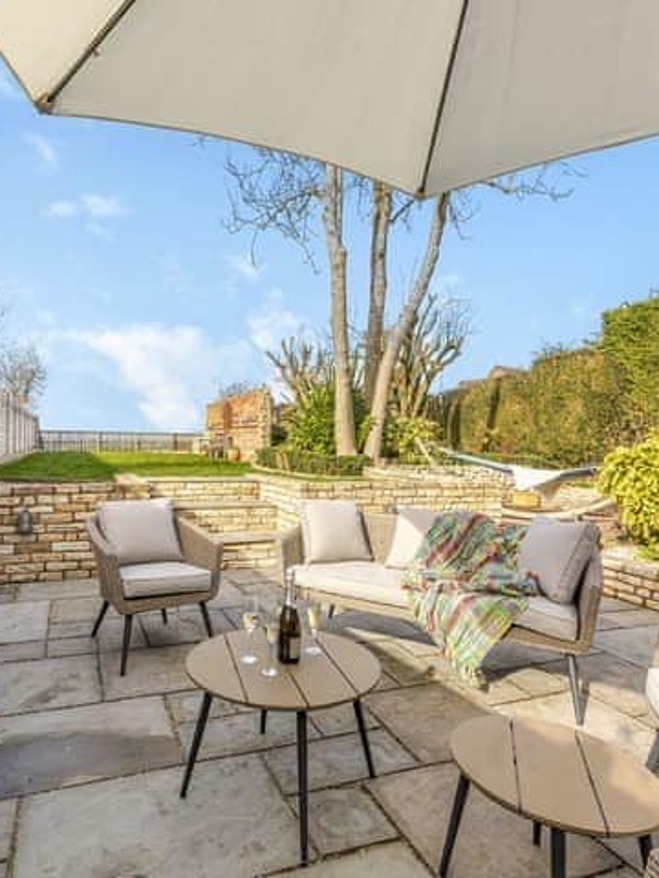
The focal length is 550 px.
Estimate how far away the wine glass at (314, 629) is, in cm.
231.8
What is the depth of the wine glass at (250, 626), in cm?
227.5
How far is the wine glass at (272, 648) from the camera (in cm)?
218.2
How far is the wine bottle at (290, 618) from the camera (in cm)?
221.5
